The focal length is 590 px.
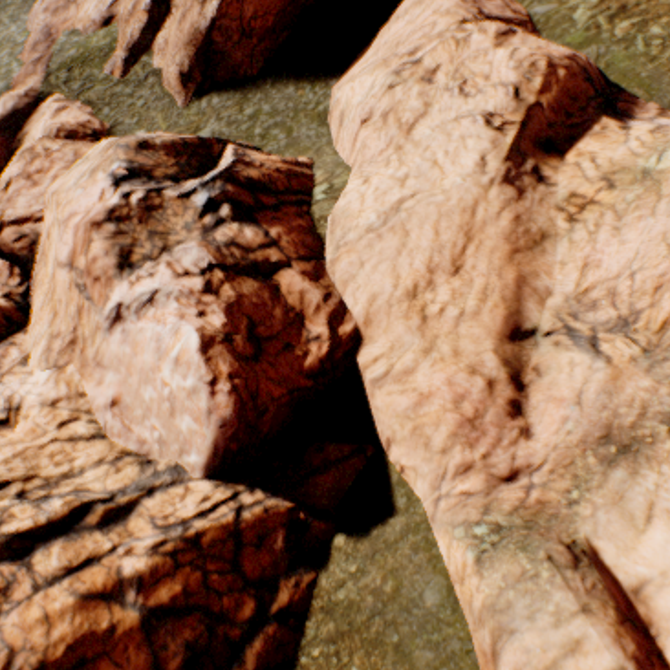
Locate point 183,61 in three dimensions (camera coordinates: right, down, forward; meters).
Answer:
(-8.56, -15.48, 31.39)

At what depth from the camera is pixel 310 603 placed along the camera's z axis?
16288 millimetres

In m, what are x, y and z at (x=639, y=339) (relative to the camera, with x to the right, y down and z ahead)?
(7.66, 0.04, 15.26)

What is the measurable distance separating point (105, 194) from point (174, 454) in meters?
9.99

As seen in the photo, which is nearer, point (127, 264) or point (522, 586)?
point (522, 586)

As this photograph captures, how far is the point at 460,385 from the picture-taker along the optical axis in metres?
17.0

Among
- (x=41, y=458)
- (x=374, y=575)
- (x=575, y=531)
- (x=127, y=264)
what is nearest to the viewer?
(x=575, y=531)

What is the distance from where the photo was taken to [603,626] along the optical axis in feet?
41.0

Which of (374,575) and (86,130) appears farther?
(86,130)

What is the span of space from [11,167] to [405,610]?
93.9 ft

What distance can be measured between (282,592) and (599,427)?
30.4ft

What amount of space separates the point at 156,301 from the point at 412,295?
8.10 m

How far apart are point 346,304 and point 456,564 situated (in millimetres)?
8461

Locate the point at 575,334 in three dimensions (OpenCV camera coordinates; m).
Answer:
(6.49, -0.11, 16.30)

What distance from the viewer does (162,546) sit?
15500 millimetres

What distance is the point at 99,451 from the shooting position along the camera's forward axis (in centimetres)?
1911

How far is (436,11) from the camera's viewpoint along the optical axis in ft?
81.3

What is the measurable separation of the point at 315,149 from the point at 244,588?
62.3ft

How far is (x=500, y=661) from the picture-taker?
524 inches

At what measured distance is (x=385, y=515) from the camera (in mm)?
17024

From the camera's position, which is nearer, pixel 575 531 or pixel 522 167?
pixel 575 531

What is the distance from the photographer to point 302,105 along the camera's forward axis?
28854 mm

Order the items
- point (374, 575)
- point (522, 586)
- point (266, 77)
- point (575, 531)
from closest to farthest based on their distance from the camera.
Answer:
point (522, 586) < point (575, 531) < point (374, 575) < point (266, 77)
